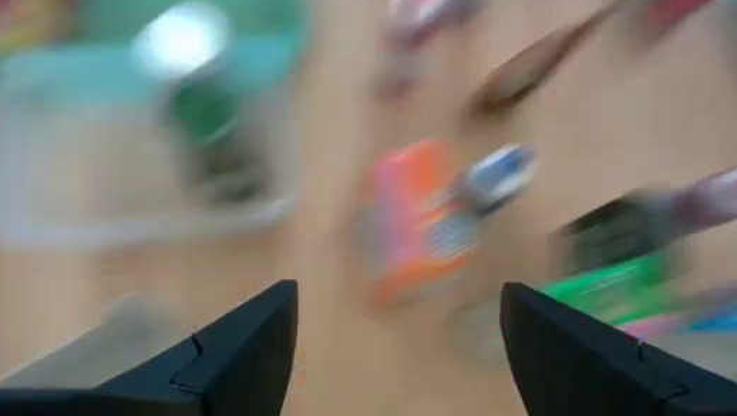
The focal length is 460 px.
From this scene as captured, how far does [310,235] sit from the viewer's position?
35.5 cm

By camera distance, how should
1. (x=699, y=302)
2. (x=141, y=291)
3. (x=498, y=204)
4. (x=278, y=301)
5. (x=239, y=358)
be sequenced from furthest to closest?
(x=699, y=302) > (x=141, y=291) > (x=498, y=204) > (x=278, y=301) > (x=239, y=358)

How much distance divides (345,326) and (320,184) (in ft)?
0.37

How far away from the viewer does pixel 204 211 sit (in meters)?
0.35

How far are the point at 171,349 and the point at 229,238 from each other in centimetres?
28.7

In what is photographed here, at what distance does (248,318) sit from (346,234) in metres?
0.28

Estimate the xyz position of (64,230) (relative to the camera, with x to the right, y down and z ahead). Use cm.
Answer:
(-22.5, 1.6, 33.2)

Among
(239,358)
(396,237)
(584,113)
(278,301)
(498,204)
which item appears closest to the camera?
(239,358)

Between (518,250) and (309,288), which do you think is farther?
(518,250)

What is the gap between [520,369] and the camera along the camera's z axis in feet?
0.31

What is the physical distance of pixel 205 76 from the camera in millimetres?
267

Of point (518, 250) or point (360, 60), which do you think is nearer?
point (518, 250)

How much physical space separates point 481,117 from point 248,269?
235mm

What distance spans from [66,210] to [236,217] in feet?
0.41

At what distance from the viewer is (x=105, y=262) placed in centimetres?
32.9

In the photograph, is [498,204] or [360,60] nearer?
[498,204]

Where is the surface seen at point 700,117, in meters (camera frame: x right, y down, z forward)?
(0.307, -0.083, 0.434)

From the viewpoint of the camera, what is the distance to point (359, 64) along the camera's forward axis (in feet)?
1.34

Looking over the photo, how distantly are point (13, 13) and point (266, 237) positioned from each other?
228 mm

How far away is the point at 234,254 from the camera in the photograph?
13.51 inches

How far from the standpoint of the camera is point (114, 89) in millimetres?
351

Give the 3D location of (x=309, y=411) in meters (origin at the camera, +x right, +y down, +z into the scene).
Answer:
(-0.041, 0.141, 0.315)

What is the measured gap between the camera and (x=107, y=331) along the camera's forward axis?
314mm
